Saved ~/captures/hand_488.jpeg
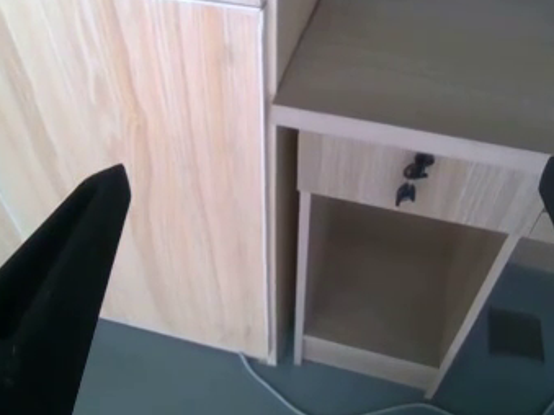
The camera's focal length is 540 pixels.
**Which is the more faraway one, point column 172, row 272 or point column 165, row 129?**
Point column 172, row 272 is deeper.

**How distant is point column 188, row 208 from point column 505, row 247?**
Approximately 404 mm.

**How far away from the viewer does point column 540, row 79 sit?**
It's roughly 585 mm from the lens.

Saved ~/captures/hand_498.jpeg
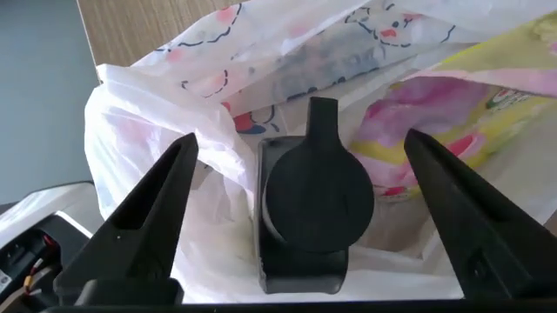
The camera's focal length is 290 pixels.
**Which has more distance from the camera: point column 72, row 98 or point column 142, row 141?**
The farther one is point column 72, row 98.

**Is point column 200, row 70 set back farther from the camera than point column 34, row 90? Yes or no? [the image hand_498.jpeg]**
No.

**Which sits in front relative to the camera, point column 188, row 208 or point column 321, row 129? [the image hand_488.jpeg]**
Point column 321, row 129 is closer.

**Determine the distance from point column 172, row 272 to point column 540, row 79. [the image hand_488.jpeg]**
Around 572 mm.

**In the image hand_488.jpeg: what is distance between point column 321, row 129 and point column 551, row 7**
369 mm

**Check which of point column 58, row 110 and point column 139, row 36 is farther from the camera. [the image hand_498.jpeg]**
Point column 58, row 110.

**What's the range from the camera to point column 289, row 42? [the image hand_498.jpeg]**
Approximately 195 mm.

